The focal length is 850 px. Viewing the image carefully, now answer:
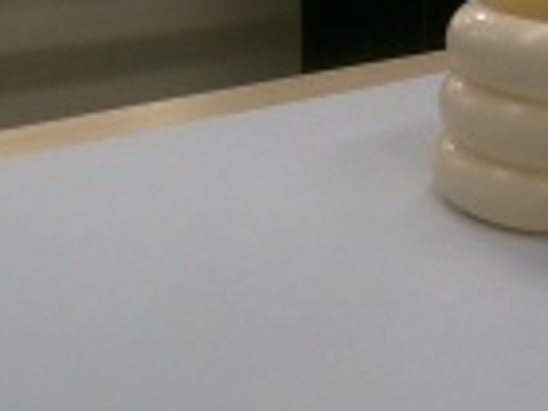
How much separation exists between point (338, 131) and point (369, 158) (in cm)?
4.7

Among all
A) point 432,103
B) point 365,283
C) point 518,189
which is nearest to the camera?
point 365,283

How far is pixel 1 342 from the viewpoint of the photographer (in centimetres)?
31.2

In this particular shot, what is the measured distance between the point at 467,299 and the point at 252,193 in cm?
13.8

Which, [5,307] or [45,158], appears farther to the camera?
[45,158]

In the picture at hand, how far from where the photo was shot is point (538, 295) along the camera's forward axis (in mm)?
359

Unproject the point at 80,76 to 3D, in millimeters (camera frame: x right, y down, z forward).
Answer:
(-379, -249, 1690)

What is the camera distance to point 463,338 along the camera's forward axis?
32.5cm

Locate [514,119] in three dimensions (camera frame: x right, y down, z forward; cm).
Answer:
(10.9, -3.8, 39.1)

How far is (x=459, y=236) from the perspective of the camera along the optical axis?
40.6cm

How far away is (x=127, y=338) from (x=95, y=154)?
0.193 m

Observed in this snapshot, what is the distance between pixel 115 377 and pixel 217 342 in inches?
1.66

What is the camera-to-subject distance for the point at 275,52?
6.480 ft

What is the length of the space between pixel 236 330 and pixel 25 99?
141.5 cm

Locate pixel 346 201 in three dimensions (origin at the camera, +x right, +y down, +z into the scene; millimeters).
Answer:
(37, -1, 439)

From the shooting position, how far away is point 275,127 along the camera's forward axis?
0.539m

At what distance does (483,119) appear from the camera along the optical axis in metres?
0.401

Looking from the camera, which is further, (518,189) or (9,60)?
(9,60)

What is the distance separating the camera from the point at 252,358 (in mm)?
309

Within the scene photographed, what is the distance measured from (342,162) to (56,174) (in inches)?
6.22

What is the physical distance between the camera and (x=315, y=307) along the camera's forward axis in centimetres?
34.4

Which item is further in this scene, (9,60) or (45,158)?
(9,60)

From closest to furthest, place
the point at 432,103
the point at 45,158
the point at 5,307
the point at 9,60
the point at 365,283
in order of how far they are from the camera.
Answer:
the point at 5,307 → the point at 365,283 → the point at 45,158 → the point at 432,103 → the point at 9,60
